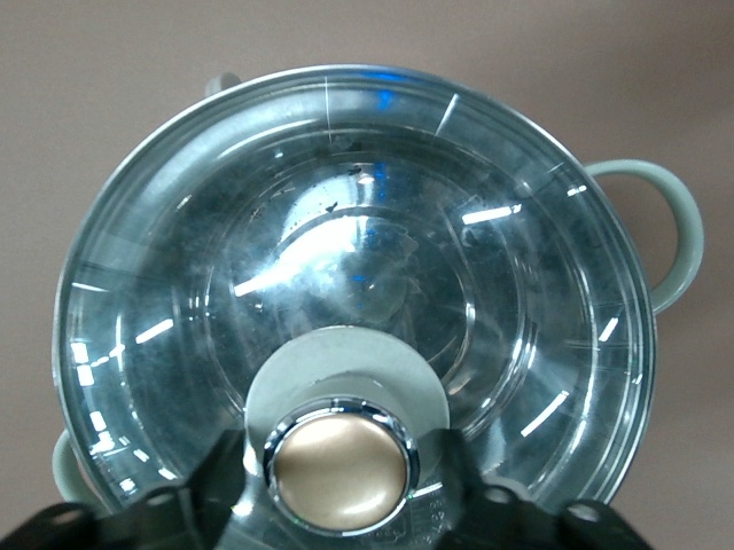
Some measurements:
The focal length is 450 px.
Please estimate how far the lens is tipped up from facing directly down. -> ~11°
